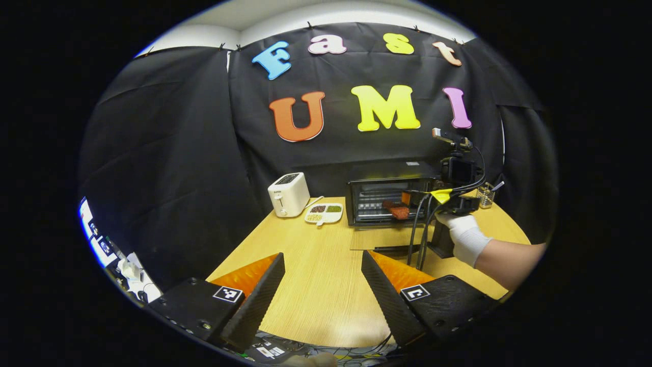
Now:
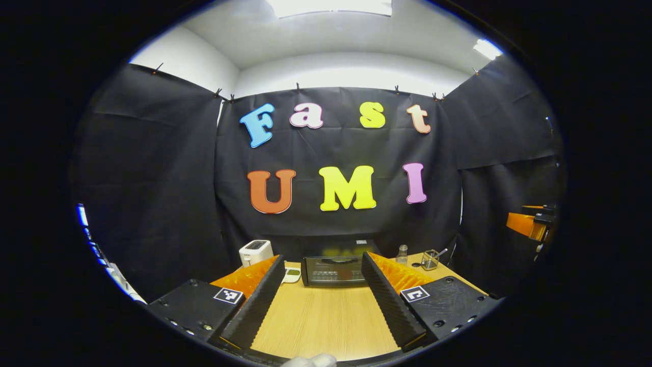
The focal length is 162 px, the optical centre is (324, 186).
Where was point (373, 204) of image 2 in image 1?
[416, 124]
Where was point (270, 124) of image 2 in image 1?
[286, 56]
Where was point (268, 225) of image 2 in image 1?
[299, 154]
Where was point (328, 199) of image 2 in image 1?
[366, 118]
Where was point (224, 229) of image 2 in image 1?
[250, 170]
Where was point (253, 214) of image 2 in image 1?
[281, 145]
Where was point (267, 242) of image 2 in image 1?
[299, 175]
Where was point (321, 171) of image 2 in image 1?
[353, 90]
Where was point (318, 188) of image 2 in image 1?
[352, 108]
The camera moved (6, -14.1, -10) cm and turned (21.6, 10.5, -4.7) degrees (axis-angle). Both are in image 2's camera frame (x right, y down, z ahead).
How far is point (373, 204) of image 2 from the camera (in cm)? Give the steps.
Match in image 1: (416, 124)
Lens distortion: too large to triangulate
Depth: about 94.7 cm
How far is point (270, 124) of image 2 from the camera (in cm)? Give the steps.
Match in image 1: (286, 56)
Lens distortion: too large to triangulate
Depth: about 95.9 cm
